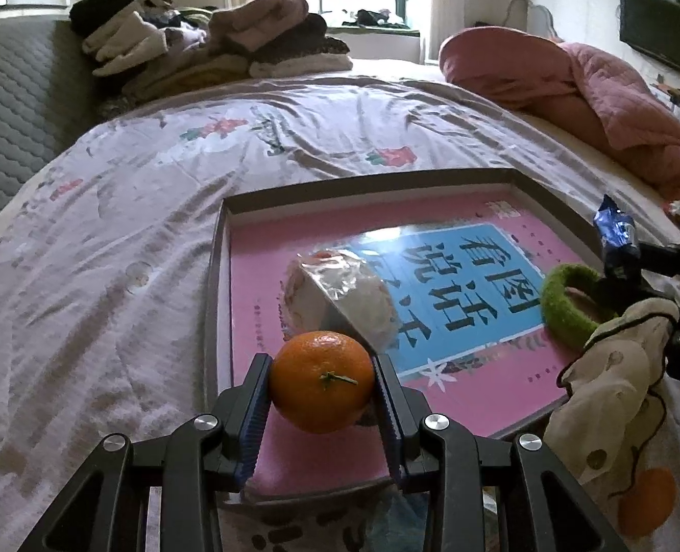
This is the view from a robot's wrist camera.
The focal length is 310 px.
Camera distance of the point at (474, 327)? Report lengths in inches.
Around 7.0 inches
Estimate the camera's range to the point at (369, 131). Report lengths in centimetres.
Around 43.2 centimetres
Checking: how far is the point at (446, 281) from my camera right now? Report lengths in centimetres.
Around 20.7 centimetres
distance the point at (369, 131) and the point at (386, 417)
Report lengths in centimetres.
Around 42.9 centimetres
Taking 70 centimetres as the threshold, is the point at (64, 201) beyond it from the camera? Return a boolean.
False
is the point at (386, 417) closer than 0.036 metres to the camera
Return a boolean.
False
